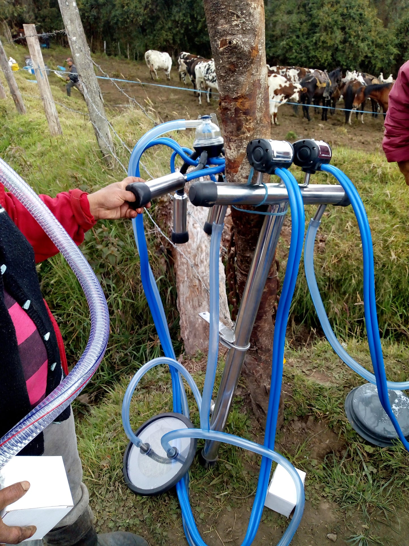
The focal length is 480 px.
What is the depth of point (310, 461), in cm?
157.7
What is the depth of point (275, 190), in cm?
111.0
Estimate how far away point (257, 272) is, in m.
1.22
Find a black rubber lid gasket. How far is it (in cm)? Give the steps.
Pixel: (178, 474)
Opposite edges: (139, 494), (185, 416)
Size in pixels = sqrt((185 - 139)^2 + (494 - 416)^2) = 91 px
Real size ≈ 27.4 cm
Distance = focal length * real size / size in pixels = 480 * 27.4 / 91 = 144.5 cm
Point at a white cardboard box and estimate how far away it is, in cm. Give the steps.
Pixel: (282, 491)
Opposite edges: (278, 513), (286, 471)
Size in pixels = sqrt((286 - 278)^2 + (513 - 471)^2) = 43 px
Real size ≈ 13.1 cm
Distance = focal length * real size / size in pixels = 480 * 13.1 / 43 = 146.2 cm
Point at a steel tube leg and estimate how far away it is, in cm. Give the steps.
Pixel: (245, 323)
Opposite edges: (206, 465), (280, 203)
Size in pixels = sqrt((280 - 206)^2 + (465 - 203)^2) = 272 px
Real size ≈ 71.5 cm
Distance = focal length * real size / size in pixels = 480 * 71.5 / 272 = 126.2 cm
